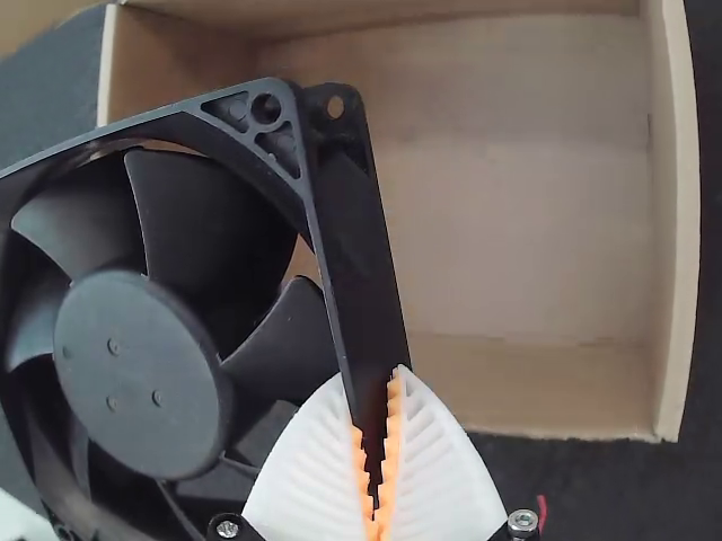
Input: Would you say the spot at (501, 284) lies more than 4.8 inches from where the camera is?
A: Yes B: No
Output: A
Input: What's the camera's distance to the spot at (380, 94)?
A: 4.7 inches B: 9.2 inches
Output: B
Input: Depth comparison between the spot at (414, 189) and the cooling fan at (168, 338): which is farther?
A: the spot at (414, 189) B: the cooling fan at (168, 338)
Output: A
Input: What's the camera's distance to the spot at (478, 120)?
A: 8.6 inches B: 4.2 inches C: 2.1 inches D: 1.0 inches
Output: A
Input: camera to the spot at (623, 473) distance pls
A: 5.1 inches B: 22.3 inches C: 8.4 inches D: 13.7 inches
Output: C
